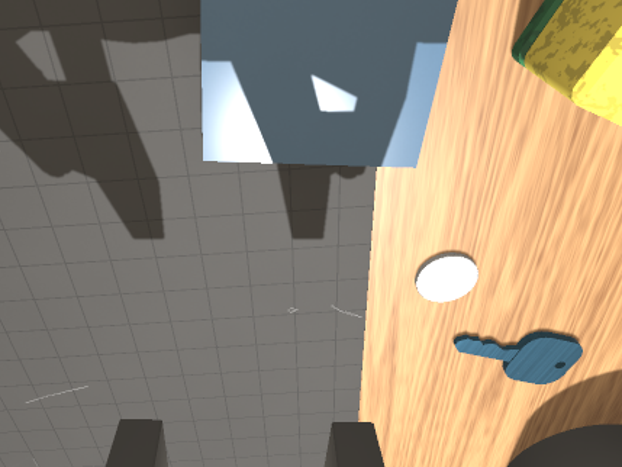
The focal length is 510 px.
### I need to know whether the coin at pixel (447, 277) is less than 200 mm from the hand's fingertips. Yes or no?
yes

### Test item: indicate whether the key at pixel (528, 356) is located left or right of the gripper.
right

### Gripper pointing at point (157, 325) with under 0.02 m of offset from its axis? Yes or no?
no

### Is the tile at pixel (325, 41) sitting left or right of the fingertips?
right

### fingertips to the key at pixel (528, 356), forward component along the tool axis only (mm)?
58 mm

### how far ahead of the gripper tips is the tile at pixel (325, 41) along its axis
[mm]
51 mm

